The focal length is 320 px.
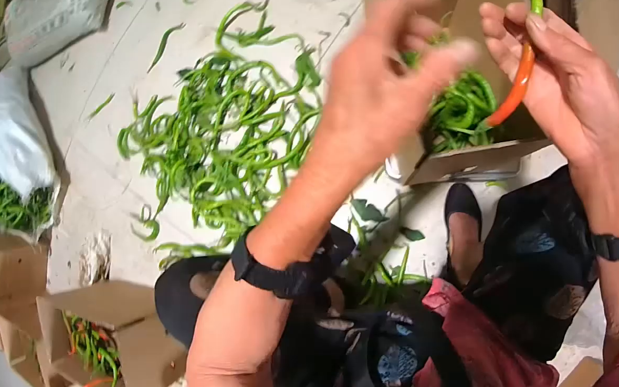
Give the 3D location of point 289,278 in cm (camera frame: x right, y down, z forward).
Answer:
(-1.6, 6.2, 23.4)

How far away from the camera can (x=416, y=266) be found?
0.70 metres

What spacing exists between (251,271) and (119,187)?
0.88 metres

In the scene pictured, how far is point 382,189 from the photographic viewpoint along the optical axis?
0.72 meters

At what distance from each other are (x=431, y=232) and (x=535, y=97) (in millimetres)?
540

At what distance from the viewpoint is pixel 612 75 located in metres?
0.13

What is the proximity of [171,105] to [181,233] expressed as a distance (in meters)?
0.37

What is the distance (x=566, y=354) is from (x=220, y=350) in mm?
887

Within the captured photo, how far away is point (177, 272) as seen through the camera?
380 millimetres

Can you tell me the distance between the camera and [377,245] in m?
0.72

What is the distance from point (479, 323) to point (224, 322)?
32.2 centimetres

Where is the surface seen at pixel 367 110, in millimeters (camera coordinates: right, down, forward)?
(33, -49, 183)

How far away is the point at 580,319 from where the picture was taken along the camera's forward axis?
0.32 metres

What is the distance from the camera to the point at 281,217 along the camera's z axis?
0.706 ft

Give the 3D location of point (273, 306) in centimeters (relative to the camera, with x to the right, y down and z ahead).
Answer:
(-3.0, 8.7, 24.0)

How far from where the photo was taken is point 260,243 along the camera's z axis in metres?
0.22

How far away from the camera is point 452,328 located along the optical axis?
354 millimetres
